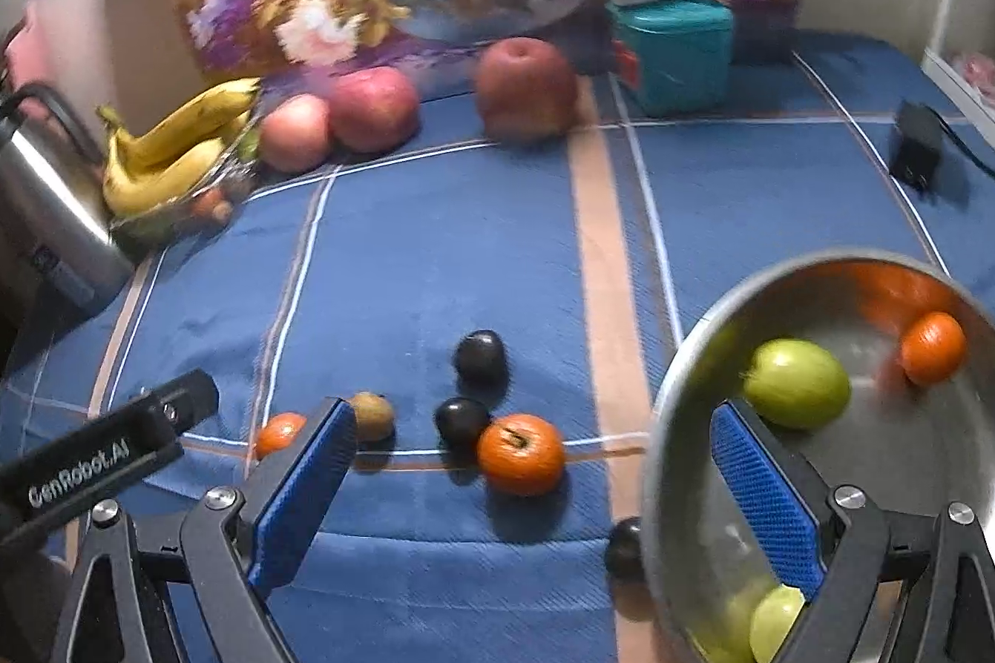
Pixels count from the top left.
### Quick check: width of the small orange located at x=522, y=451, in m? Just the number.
0.04

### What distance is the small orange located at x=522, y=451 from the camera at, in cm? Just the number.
18

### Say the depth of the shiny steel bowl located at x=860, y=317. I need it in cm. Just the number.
20

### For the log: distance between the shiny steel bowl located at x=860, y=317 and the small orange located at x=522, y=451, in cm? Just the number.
19

